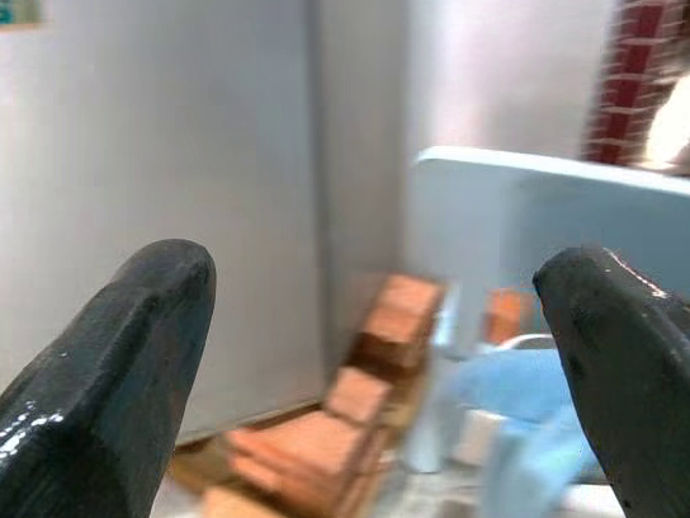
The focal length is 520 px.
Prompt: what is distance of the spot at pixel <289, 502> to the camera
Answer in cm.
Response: 86.3cm

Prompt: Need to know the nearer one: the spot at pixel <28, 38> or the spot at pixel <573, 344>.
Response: the spot at pixel <573, 344>

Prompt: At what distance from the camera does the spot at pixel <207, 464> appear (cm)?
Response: 99.3cm

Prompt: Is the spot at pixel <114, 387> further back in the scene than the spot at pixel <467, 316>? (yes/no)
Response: no

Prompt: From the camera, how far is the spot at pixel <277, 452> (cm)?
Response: 81.9cm

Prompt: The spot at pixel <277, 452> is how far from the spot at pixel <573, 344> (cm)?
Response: 79.8cm

